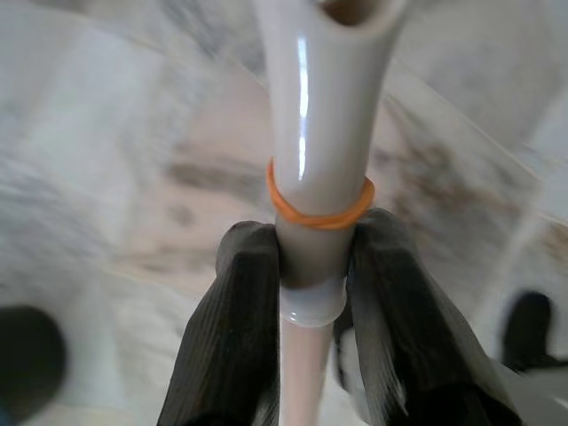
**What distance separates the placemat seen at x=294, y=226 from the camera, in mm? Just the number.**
no placemat in view

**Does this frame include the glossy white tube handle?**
yep

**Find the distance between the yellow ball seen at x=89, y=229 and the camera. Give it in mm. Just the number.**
no yellow ball in this image

